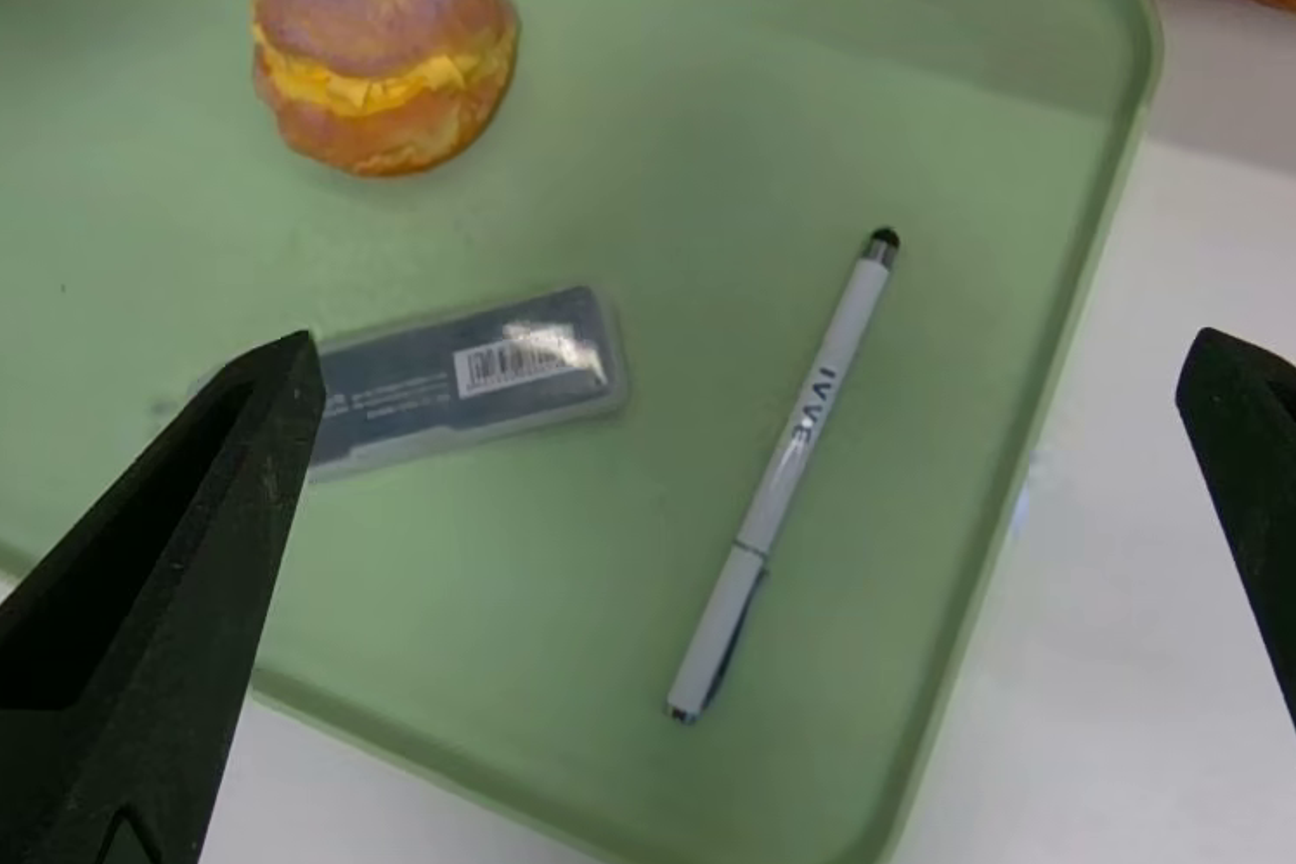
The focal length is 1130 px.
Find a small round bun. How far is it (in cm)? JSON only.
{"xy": [383, 7], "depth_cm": 28.9}
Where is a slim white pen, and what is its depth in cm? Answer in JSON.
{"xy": [714, 639], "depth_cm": 28.9}
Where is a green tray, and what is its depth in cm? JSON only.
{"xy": [829, 64], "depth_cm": 31.8}
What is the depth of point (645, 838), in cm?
29.0
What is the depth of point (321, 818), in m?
0.31
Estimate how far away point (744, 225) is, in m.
0.31
